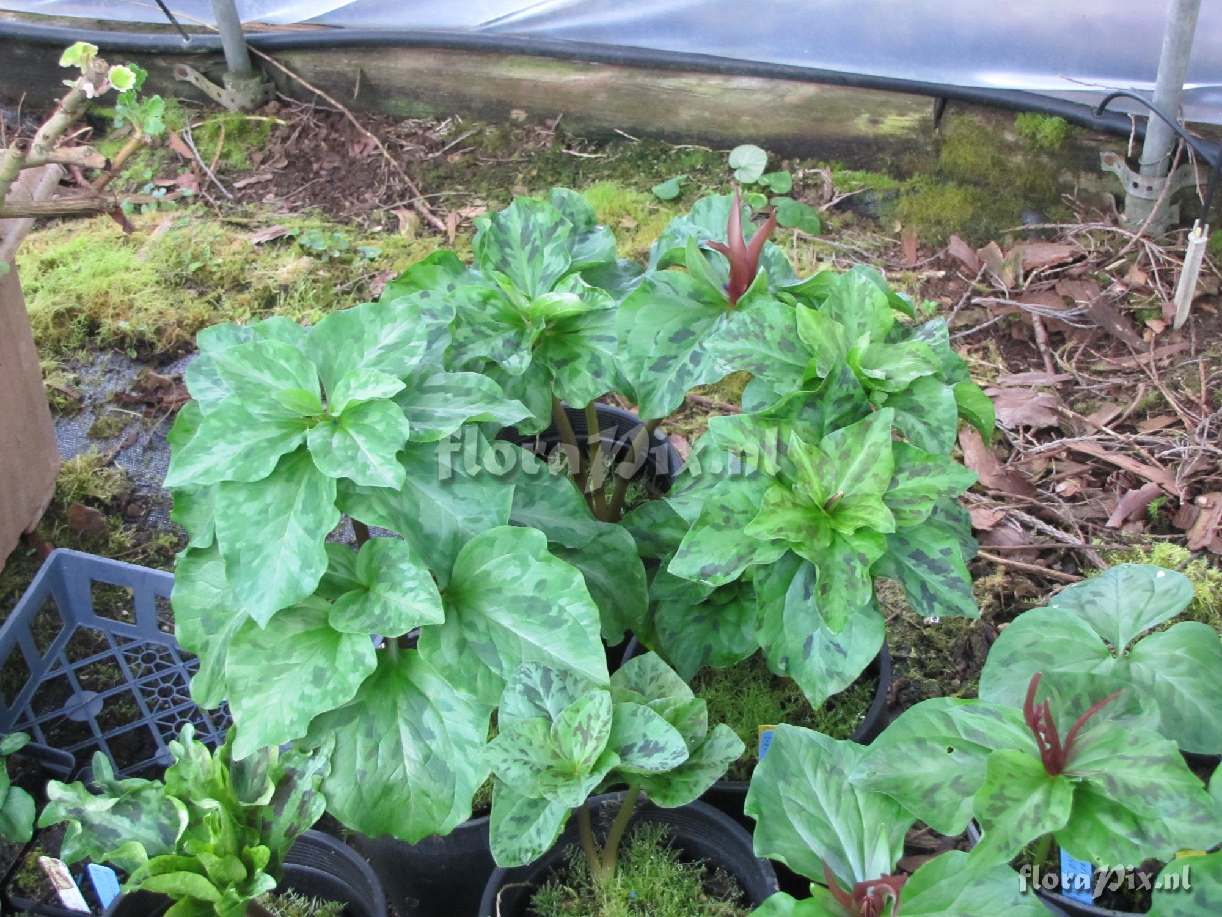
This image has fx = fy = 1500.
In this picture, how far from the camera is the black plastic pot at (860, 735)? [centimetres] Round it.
111 centimetres
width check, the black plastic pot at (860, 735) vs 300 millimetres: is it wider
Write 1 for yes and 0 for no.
0
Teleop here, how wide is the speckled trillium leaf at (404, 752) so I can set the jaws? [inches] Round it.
5 inches
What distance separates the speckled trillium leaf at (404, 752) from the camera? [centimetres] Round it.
97 centimetres
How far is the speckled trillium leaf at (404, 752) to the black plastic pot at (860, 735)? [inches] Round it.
14 inches
